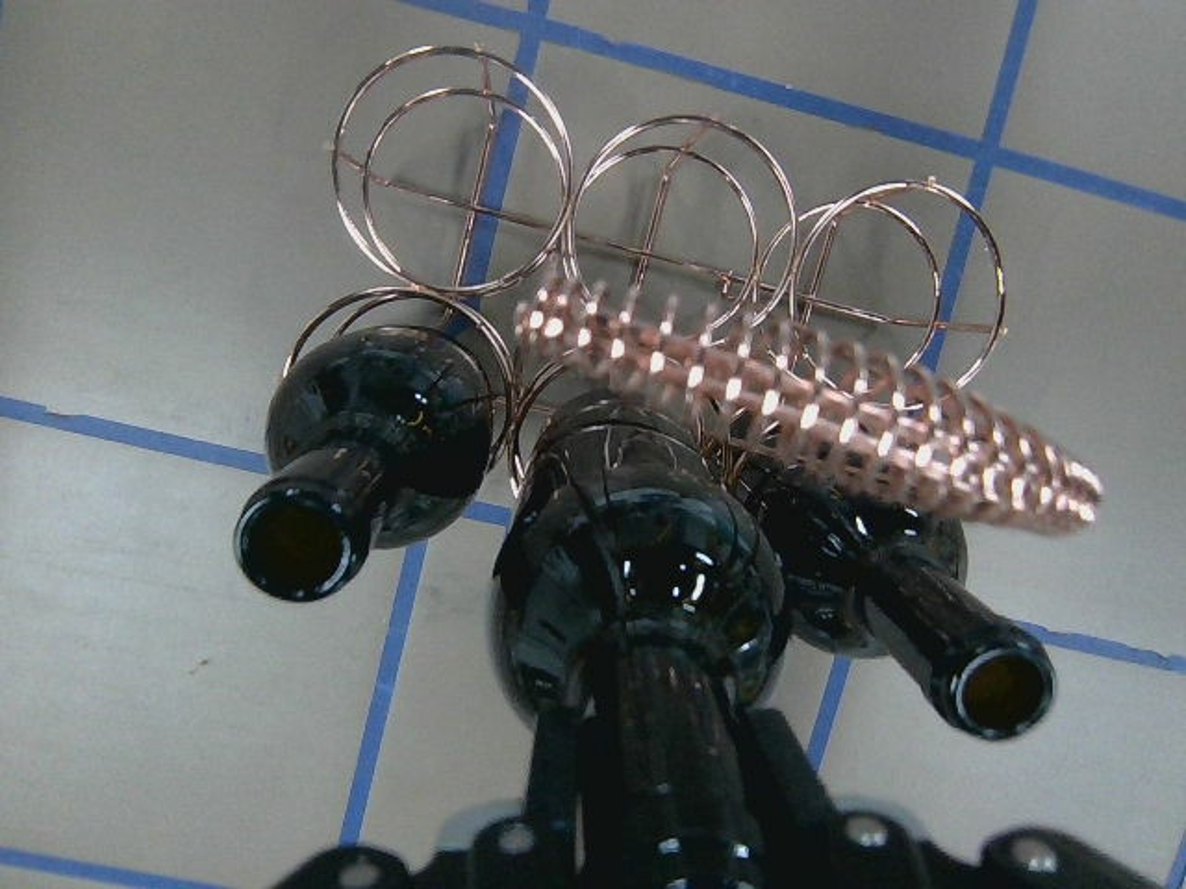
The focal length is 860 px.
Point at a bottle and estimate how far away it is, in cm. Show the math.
Position in the image: (380, 421)
Edge pixels: (267, 438), (474, 495)
Apparent span = √((474 - 267)² + (495 - 438)²) = 215 px
Real span ≈ 6.7 cm
Depth = focal length · real span / apparent span = 860 · 6.7 / 215 = 26.8 cm
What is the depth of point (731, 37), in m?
0.420
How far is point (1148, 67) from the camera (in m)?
0.437
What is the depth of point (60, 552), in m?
0.431
